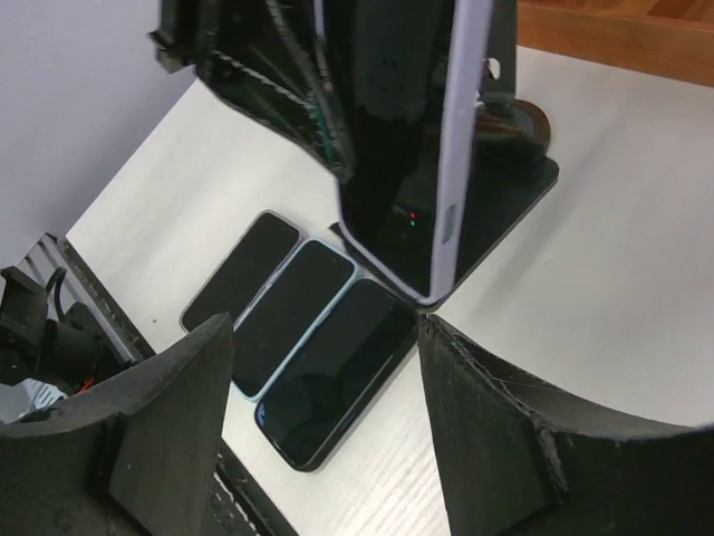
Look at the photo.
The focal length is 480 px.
Operator: Is pixel (203, 497) or is pixel (509, 127) the farther one from the camera?
Robot: Pixel (509, 127)
Operator: Is pixel (186, 55) or is pixel (108, 421) the farther one from the camera?
Robot: Pixel (186, 55)
Operator: Is pixel (451, 228) or is pixel (504, 140) the farther one from the camera?
Robot: Pixel (504, 140)
